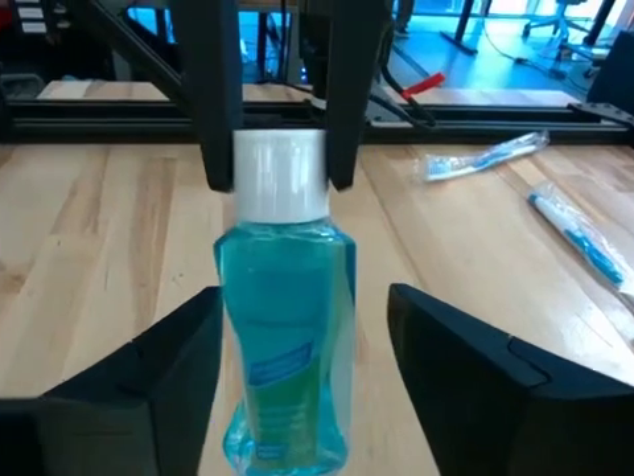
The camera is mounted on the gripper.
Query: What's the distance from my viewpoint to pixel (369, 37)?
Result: 9.1 centimetres.
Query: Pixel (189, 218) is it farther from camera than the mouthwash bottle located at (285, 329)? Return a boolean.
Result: True
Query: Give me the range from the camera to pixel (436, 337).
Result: 8.6 centimetres.
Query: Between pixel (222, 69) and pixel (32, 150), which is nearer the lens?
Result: Pixel (222, 69).
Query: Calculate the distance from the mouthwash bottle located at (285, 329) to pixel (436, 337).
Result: 3.4 centimetres.
